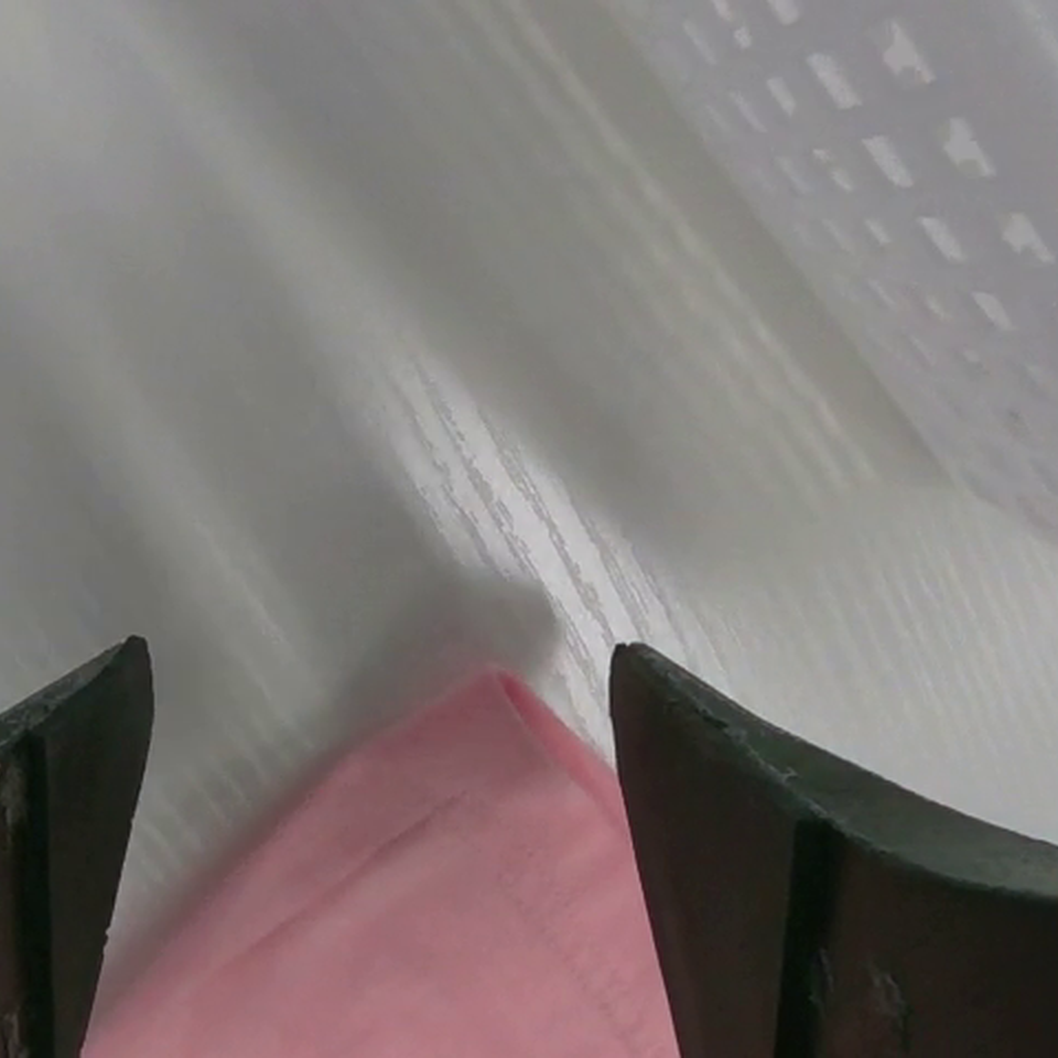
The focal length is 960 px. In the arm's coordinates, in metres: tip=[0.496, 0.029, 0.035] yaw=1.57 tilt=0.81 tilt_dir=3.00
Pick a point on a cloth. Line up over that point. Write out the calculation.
Cloth: at (426, 926)
Where the gripper would land: (370, 653)
Offset right in the picture ≈ 0.011 m
Offset up in the picture ≈ -0.050 m
Picture right, in the arm's axes = (cos(yaw), sin(yaw)) = (cos(1.57), sin(1.57)) = (0.001, 1.000)
Picture up, in the arm's axes = (-sin(yaw), cos(yaw)) = (-1.000, 0.001)
Move = offset right * picture right + offset up * picture up = 0.011 * (0.001, 1.000) + (-0.050) * (-1.000, 0.001) = (0.050, 0.011) m
Target = tip + move = (0.496, 0.029) + (0.050, 0.011) = (0.546, 0.040) m
Length of the move = sqrt(0.050^2 + 0.011^2) = 0.051 m
Lined up before the move (within 0.02 m)? 0.051 >= 0.02, so no
